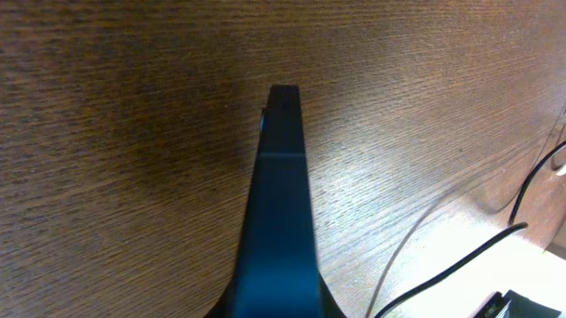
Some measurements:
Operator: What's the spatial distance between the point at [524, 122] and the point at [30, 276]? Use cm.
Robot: roughly 34.3 cm
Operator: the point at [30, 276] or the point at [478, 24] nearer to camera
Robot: the point at [30, 276]
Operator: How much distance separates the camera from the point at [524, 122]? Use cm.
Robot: roughly 26.4 cm
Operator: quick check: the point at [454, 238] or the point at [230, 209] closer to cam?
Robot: the point at [230, 209]
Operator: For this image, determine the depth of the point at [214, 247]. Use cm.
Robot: roughly 11.4 cm
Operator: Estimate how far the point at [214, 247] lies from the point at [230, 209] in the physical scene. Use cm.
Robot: roughly 1.6 cm
